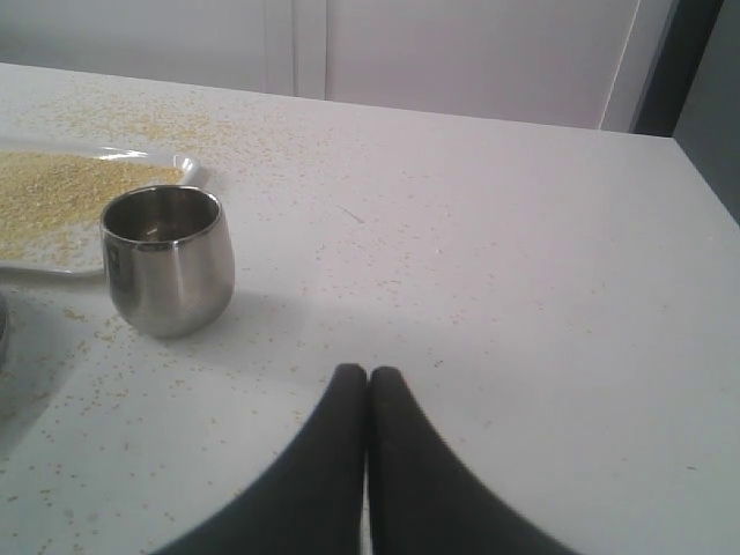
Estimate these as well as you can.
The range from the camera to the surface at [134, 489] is 0.287 metres.
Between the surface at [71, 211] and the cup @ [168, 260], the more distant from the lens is the surface at [71, 211].
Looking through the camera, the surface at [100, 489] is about 0.286 metres away.
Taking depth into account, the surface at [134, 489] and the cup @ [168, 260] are 0.121 metres apart.
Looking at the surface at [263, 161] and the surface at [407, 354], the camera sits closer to the surface at [407, 354].
